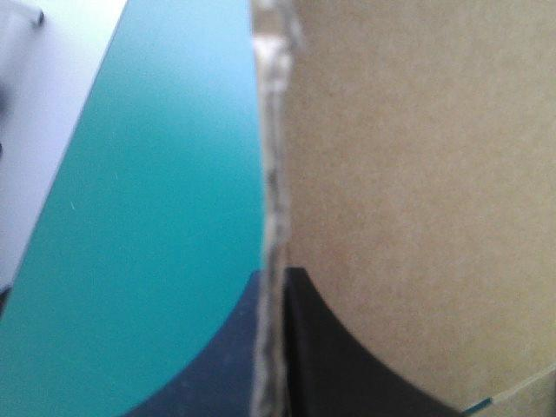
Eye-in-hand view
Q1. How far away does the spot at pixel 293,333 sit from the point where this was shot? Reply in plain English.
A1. From the lens, the spot at pixel 293,333 is about 8.7cm away.

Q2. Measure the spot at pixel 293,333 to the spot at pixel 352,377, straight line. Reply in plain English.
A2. The spot at pixel 352,377 lies at a distance from the spot at pixel 293,333 of about 2.1cm.

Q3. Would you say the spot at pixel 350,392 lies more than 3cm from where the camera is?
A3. yes

